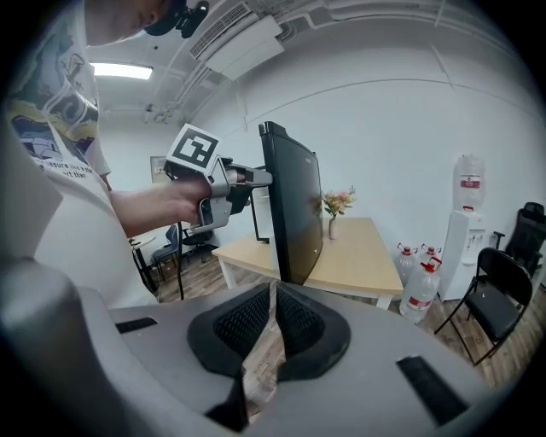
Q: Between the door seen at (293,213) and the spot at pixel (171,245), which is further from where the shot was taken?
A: The spot at pixel (171,245), I'd say.
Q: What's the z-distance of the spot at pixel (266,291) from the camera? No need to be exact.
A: I'd say 10 centimetres.
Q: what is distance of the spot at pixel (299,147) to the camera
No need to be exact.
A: The spot at pixel (299,147) sits about 38 centimetres away.
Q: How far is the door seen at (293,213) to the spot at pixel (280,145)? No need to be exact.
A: That's roughly 17 centimetres.
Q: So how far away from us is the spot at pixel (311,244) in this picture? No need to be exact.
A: That's 48 centimetres.
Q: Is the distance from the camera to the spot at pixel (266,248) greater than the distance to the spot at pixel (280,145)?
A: Yes.
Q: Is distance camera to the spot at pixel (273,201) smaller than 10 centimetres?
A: No.
